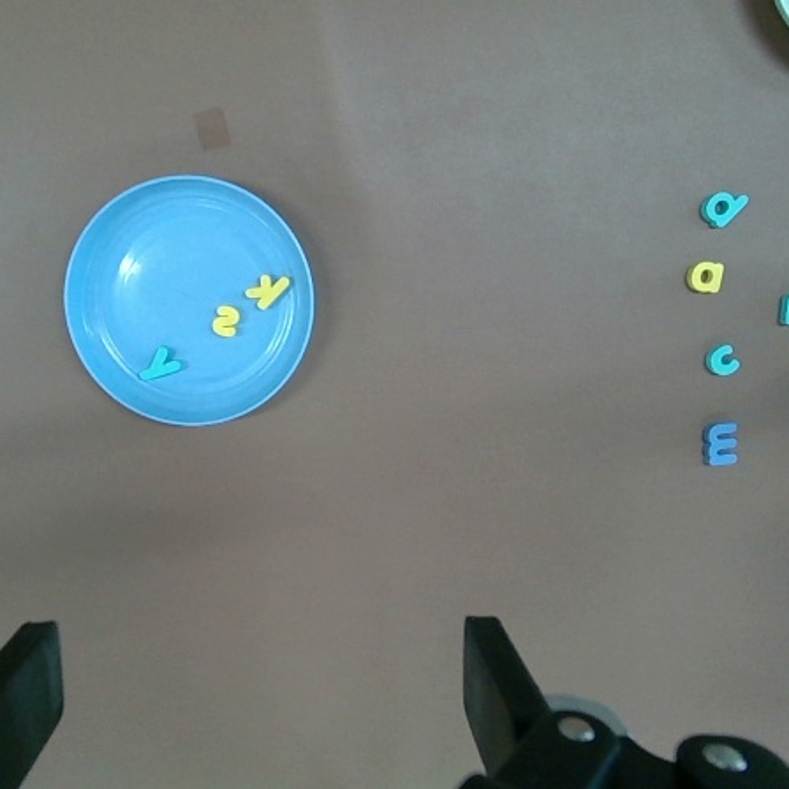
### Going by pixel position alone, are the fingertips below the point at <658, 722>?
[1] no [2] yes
1

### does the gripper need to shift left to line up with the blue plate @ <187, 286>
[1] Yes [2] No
1

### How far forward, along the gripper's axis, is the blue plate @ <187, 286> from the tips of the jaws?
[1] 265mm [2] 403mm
2

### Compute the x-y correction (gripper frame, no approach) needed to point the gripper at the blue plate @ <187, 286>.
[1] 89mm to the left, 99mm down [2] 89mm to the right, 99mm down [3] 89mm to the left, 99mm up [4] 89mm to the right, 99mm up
3

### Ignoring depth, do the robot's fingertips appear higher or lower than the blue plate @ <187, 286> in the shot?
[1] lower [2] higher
1

